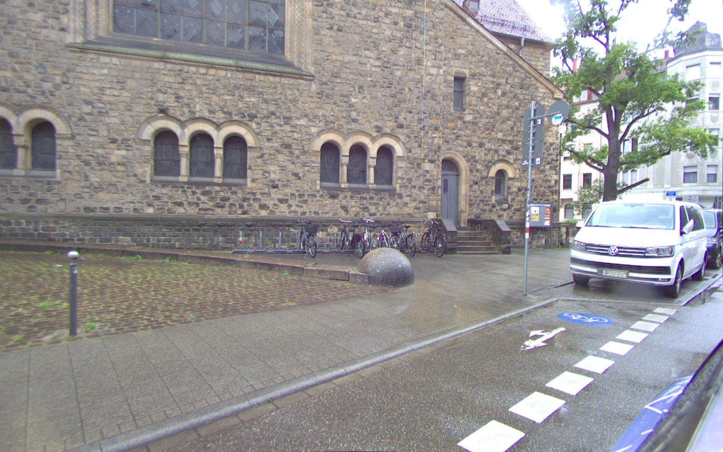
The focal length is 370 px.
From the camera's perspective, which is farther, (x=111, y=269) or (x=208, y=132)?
(x=208, y=132)

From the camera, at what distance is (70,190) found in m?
10.9

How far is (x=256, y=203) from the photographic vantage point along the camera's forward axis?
12.4 meters

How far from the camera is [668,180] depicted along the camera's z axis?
135 ft

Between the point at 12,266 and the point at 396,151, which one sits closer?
the point at 12,266

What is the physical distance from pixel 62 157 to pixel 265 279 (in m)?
7.96

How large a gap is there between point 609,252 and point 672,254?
99 cm

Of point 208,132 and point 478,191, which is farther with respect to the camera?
point 478,191

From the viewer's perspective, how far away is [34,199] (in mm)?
10708

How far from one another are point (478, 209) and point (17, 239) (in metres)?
15.7

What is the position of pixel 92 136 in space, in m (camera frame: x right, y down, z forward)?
(-7.83, -2.43, 11.09)

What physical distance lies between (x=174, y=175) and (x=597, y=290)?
472 inches

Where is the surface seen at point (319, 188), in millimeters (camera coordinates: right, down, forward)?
(-1306, -1113, 13000)

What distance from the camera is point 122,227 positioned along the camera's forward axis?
36.7 ft

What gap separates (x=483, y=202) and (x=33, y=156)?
1579cm

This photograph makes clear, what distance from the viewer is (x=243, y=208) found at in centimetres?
1229

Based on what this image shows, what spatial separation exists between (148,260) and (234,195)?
3.85 m

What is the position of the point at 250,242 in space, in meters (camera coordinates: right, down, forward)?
(-3.47, 0.67, 12.27)

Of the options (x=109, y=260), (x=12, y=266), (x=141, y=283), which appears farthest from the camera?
(x=109, y=260)

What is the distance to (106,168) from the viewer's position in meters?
11.1

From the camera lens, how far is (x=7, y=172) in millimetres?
10710

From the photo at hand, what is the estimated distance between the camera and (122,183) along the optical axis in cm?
1132

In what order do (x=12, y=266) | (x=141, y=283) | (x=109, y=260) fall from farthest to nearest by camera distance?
(x=109, y=260) > (x=12, y=266) > (x=141, y=283)
